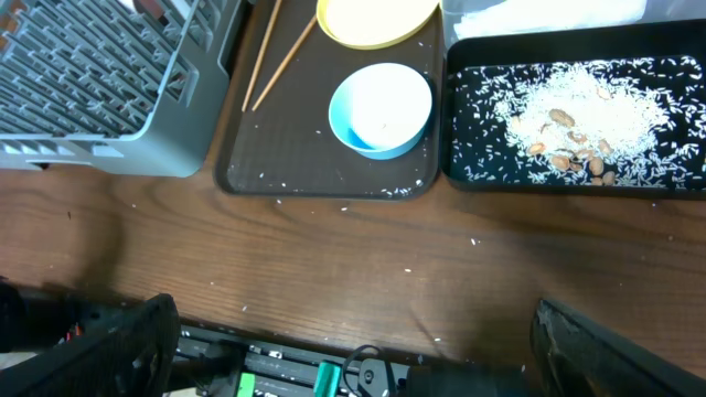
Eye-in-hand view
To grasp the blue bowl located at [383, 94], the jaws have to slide right.
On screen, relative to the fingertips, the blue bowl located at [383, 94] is higher.
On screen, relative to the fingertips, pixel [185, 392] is lower.
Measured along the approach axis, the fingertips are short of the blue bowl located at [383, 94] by 38.7 centimetres.
